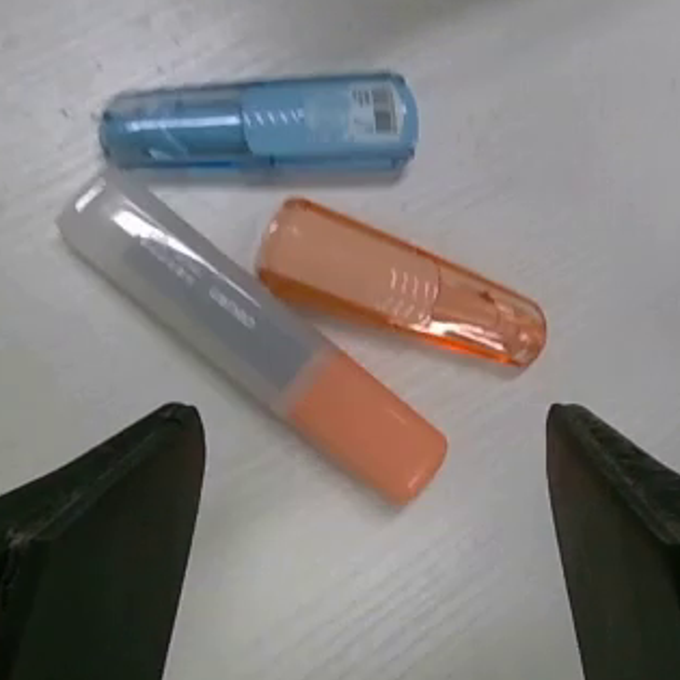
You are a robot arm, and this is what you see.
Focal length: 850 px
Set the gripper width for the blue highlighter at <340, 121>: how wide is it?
1.0 inches
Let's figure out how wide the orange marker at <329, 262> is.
Maybe 0.9 inches.
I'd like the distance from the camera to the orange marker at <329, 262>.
Around 8.9 inches.
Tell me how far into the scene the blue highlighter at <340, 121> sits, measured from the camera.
I'd estimate 9.1 inches.
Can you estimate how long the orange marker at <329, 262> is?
About 3.3 inches, I think.
